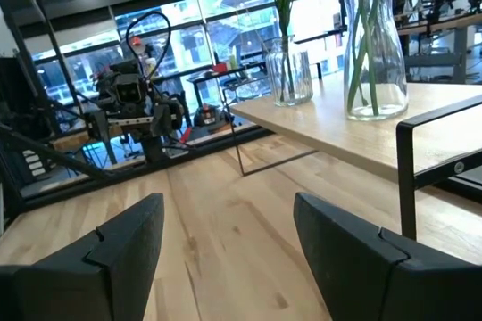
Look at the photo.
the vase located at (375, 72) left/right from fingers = 14.8 centimeters right
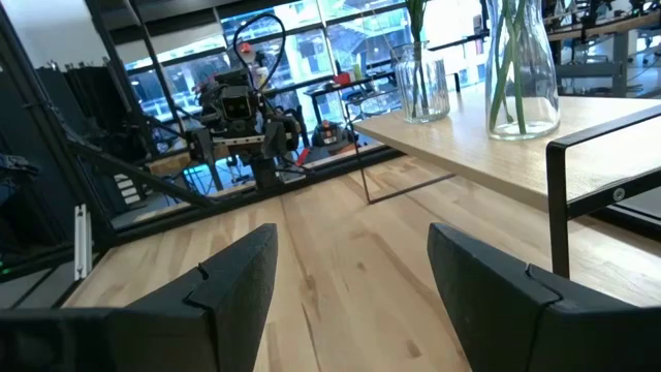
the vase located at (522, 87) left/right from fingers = 14.8 centimeters right
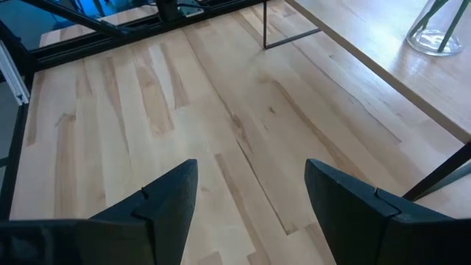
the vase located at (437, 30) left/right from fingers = 21.5 centimeters right
